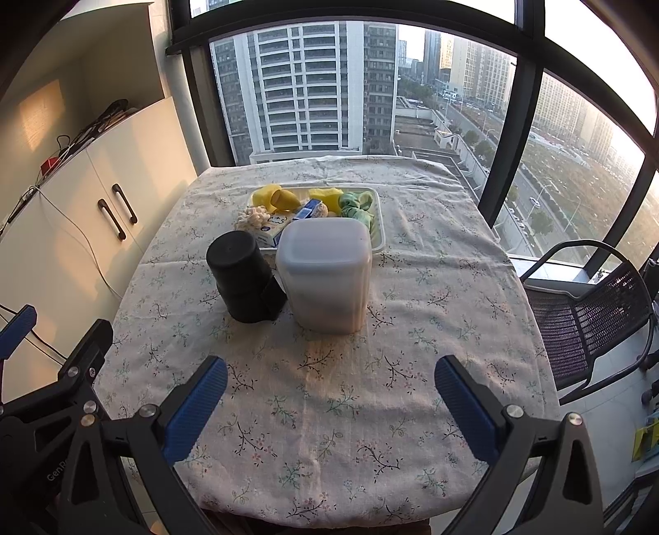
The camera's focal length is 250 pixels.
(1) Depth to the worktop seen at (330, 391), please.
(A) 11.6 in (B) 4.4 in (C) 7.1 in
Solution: (A)
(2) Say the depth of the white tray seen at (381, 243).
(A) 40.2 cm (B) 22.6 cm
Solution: (A)
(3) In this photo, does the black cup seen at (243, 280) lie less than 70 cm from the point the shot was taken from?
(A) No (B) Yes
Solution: (B)
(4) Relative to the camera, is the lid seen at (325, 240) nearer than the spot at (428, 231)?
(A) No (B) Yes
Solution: (B)
